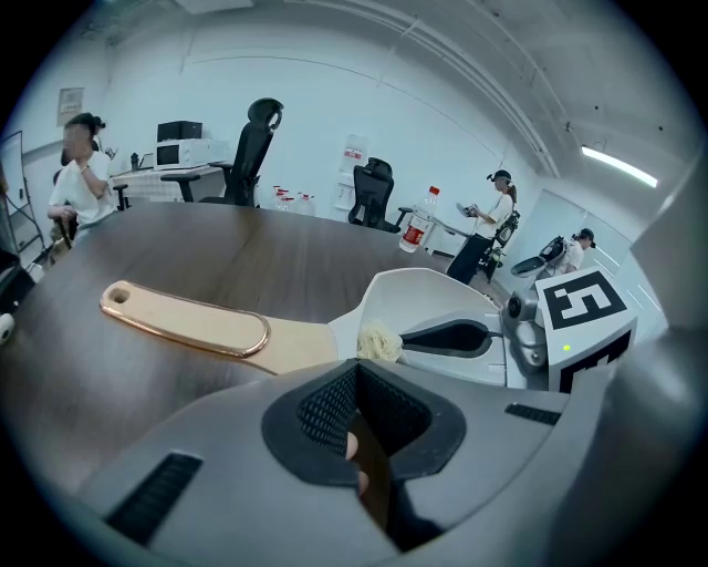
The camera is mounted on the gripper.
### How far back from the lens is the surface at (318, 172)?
1.90 meters

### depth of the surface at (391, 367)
0.09 meters

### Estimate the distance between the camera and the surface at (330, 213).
2.20 meters

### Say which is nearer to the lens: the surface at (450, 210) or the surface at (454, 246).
The surface at (450, 210)

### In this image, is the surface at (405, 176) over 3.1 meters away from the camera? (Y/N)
N

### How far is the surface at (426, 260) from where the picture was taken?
0.57 meters

